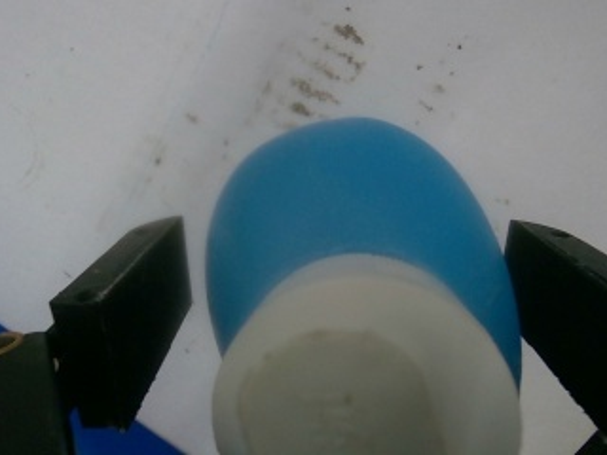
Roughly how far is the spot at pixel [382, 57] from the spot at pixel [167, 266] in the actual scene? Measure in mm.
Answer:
roughly 169 mm
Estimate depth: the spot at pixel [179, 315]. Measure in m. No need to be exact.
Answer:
roughly 0.10 m
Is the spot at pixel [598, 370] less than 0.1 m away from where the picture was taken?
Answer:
yes
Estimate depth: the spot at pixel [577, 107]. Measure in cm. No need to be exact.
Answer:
roughly 21 cm
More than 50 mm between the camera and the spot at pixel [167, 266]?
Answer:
yes
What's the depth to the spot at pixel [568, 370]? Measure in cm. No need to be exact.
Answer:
roughly 8 cm
